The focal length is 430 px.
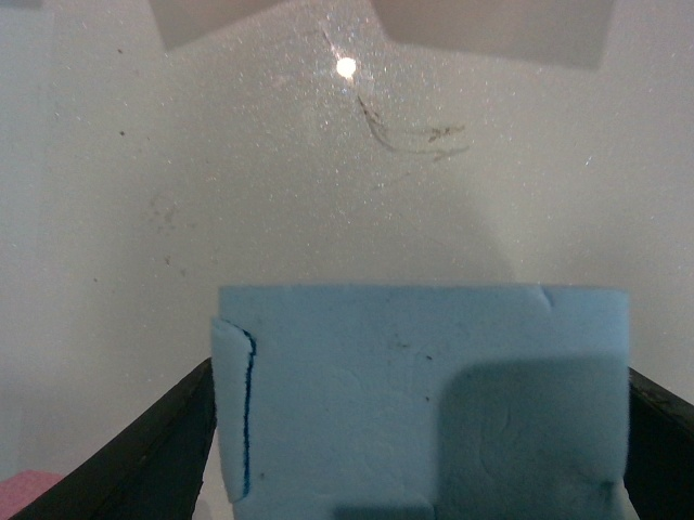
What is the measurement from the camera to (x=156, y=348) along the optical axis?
0.140 meters

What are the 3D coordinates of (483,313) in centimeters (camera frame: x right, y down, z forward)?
(2.1, 0.8, 6.8)

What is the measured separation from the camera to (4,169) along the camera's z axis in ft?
0.503

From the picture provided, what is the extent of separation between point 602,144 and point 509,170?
2.6 cm

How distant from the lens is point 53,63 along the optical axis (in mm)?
151

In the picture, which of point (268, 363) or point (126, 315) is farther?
point (126, 315)

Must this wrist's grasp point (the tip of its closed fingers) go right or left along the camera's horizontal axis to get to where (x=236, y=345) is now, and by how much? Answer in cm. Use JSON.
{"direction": "left", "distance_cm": 2.6}

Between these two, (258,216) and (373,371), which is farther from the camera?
(258,216)

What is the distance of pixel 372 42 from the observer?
0.130 m

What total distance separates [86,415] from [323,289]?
0.122m

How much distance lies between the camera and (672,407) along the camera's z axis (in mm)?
78

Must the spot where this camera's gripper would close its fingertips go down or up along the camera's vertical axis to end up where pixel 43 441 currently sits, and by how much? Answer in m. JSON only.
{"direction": "down", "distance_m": 0.039}

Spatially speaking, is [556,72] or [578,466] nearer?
[578,466]

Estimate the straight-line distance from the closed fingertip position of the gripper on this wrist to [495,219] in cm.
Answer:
5.4

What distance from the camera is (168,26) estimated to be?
14.2cm

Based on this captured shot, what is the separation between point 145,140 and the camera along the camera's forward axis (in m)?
0.143

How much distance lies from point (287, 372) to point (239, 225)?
76 millimetres

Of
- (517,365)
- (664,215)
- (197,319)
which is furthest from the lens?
(197,319)

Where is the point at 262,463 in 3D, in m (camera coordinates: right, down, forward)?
(-0.014, 0.033, 0.071)

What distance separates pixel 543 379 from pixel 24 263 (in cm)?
16.8

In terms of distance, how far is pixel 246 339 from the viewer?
0.072 meters

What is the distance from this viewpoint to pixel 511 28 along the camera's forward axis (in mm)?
124

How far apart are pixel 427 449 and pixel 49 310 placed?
0.142 m

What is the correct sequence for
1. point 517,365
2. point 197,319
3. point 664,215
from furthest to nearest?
point 197,319
point 664,215
point 517,365

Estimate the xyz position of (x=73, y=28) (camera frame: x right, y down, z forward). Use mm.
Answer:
(-96, -83, 149)

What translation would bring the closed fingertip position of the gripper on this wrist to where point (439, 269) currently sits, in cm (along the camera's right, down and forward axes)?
(1.9, -2.1, 2.5)
